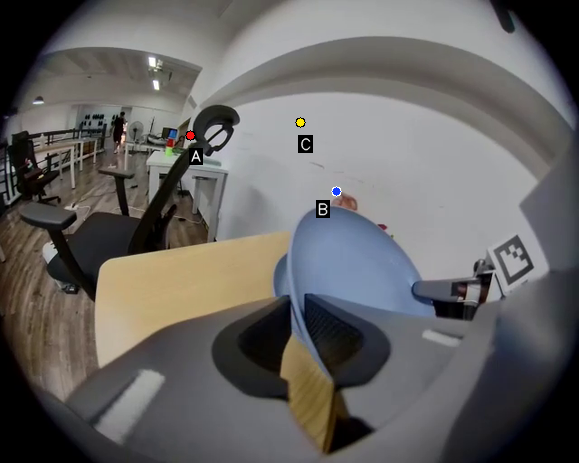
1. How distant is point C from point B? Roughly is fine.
15 in.
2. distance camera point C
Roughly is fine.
21 in.
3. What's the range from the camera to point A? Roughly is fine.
62 in.
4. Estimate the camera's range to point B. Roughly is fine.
19 in.
